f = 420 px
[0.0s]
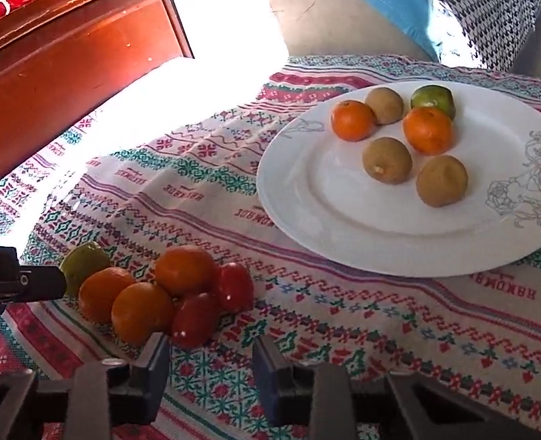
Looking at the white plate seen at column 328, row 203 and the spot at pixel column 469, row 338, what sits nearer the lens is the spot at pixel column 469, row 338.
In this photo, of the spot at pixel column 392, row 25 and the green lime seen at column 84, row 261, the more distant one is the spot at pixel column 392, row 25.
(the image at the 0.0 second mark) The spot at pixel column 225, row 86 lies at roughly 0.429 m from the camera.
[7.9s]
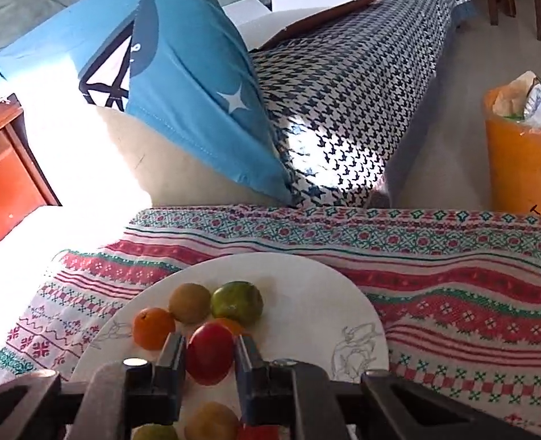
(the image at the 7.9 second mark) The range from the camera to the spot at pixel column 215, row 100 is 0.331 m.
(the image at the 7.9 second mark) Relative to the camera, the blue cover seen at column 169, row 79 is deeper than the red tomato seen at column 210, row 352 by 0.194 m.
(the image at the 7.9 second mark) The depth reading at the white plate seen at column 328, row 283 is 0.265 m.
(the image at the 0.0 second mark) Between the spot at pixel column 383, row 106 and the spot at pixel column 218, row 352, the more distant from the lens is the spot at pixel column 383, row 106.
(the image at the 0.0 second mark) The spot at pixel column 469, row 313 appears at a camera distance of 0.167 m.
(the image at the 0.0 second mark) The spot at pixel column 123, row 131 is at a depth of 0.406 m.
